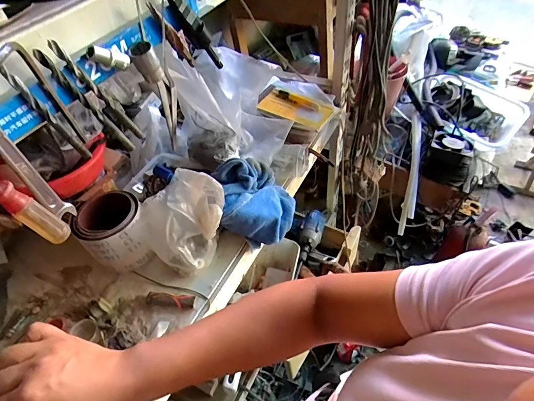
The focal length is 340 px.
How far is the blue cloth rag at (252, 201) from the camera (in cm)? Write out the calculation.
Opposite edges: (252, 159), (253, 243)
Physical size across the view ~ 14.8 cm
Size in the image = sqrt((253 - 252)**2 + (243 - 159)**2) = 84 px
Distance = focal length * physical size / size in the image = 340 * 14.8 / 84 = 59.9 cm
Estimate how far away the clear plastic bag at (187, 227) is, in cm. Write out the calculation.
Opposite edges: (182, 168), (182, 274)
Physical size across the view ~ 16.8 cm
Size in the image = 274 - 168 = 106 px
Distance = focal length * physical size / size in the image = 340 * 16.8 / 106 = 53.9 cm
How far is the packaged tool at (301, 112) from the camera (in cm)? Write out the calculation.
Opposite edges: (262, 96), (329, 120)
Physical size across the view ~ 15.5 cm
Size in the image = sqrt((329 - 262)**2 + (120 - 96)**2) = 71 px
Distance = focal length * physical size / size in the image = 340 * 15.5 / 71 = 74.2 cm
